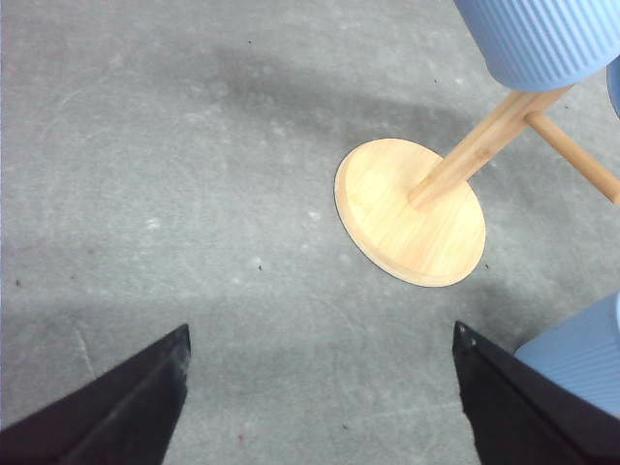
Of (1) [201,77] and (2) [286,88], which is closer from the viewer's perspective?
(1) [201,77]

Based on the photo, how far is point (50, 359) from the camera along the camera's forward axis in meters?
0.246

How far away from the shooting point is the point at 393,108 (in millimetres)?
481

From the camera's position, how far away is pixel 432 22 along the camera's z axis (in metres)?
0.610

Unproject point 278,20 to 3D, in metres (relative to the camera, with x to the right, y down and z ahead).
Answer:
(-0.048, -0.230, 0.481)

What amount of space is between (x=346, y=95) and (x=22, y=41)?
0.935 ft

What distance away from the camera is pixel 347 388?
30.3cm

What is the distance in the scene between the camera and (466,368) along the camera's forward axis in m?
0.114

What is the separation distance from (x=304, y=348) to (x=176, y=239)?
11.8cm

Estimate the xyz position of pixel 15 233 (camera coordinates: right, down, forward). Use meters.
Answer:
(-0.189, 0.001, 0.272)

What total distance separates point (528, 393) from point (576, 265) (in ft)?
1.437

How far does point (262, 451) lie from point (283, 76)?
13.22 inches

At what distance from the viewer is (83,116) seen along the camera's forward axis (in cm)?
33.1

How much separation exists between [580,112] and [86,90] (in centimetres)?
62.8

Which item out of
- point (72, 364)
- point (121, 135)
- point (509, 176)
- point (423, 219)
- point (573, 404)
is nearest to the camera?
point (573, 404)

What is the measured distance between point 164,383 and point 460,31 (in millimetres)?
655

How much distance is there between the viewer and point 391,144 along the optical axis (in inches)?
16.95

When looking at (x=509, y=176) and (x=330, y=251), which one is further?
(x=509, y=176)

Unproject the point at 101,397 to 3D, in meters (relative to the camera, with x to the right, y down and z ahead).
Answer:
(-0.044, 0.033, 0.087)

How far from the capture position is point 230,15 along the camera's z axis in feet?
1.491

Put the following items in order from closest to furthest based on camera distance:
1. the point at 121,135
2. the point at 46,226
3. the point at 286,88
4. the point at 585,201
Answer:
the point at 46,226
the point at 121,135
the point at 286,88
the point at 585,201

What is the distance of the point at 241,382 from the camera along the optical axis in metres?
0.280

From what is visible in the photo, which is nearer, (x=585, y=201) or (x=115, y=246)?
(x=115, y=246)
